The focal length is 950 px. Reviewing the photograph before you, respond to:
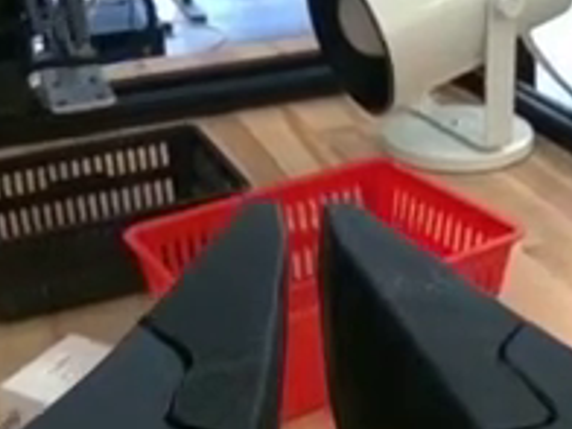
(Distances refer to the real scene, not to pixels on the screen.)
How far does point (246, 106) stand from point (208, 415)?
70.9cm

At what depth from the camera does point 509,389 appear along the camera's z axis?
6.7cm

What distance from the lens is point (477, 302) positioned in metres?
0.081

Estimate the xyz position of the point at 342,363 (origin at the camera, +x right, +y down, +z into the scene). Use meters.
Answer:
(0.005, 0.014, 0.096)

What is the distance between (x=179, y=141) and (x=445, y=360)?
52.4 centimetres

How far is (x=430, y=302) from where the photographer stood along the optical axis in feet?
0.266

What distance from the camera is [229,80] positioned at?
0.789m

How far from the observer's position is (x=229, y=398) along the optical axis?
6.5 centimetres

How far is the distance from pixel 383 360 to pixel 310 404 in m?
0.338

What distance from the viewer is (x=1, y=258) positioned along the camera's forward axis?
1.550 feet

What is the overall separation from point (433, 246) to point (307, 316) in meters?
0.114

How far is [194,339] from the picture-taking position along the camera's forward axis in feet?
0.240

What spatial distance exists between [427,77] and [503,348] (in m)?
0.538

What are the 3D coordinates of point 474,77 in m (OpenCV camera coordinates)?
(0.127, -0.094, 0.651)

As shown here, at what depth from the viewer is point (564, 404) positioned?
6.5 cm

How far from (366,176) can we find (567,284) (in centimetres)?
11.4

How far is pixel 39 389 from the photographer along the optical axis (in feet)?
1.320

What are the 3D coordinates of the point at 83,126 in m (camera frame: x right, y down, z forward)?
(-0.158, -0.068, 0.728)
